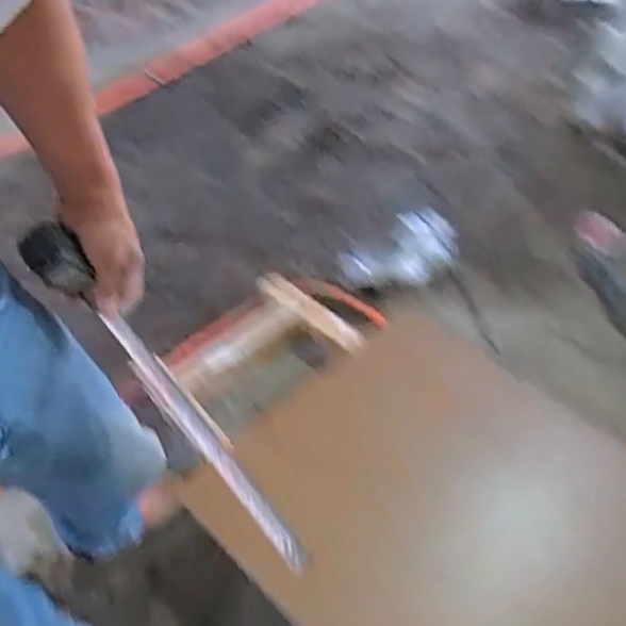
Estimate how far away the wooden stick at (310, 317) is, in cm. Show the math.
Endpoints: (262, 276), (361, 347)
Actual size ≈ 27.1 cm
Size in the image = √((361 - 262)² + (347 - 276)²) = 122 px
Focal length ≈ 650 px
Distance from the camera = focal length · actual size / size in the image = 650 · 27.1 / 122 = 144.4 cm
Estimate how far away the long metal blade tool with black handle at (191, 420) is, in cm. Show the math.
Endpoints: (26, 233), (303, 552)
Actual size ≈ 38.0 cm
Size in the image = √((303 - 26)² + (552 - 233)²) = 422 px
Distance from the camera = focal length · actual size / size in the image = 650 · 38.0 / 422 = 58.5 cm
